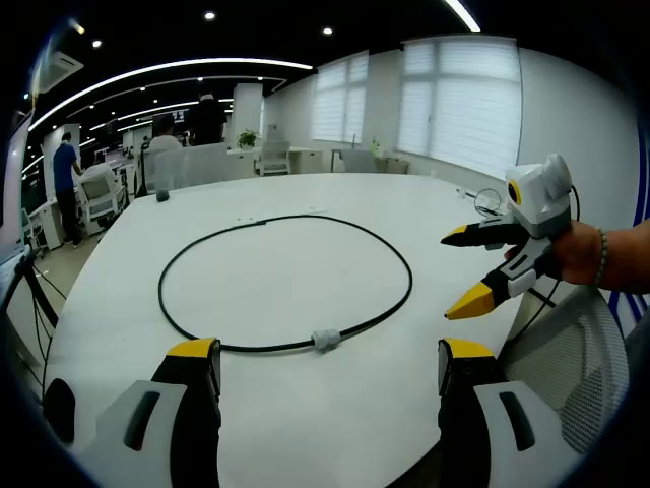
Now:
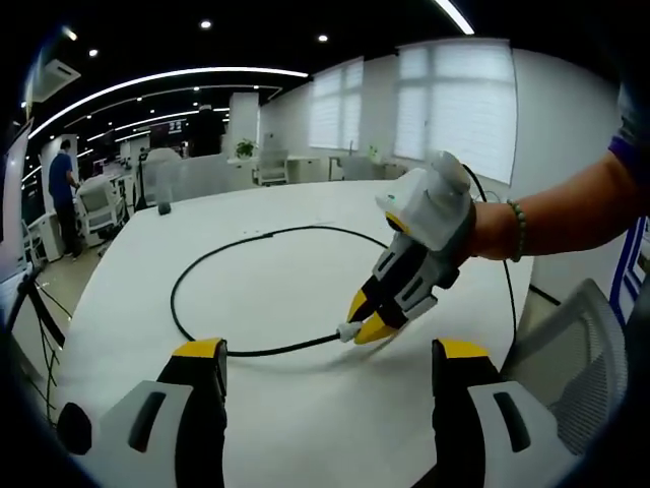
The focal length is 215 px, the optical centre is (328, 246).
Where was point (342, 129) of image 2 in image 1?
[345, 122]
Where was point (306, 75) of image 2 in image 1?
[310, 68]
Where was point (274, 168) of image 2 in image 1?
[276, 159]
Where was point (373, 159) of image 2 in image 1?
[375, 152]
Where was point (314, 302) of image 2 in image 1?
[300, 290]
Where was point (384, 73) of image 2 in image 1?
[389, 68]
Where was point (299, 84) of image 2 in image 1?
[303, 77]
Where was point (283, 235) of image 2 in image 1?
[277, 223]
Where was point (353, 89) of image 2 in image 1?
[358, 83]
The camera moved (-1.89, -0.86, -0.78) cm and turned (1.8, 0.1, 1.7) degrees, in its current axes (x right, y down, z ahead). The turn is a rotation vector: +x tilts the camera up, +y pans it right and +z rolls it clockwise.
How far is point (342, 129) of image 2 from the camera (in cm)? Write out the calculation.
Match in image 1: (345, 122)
Lens distortion: too large to triangulate
Estimated depth ≈ 361.1 cm
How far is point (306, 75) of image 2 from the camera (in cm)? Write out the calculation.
Match in image 1: (310, 68)
Lens distortion: too large to triangulate
Estimated depth ≈ 407.4 cm
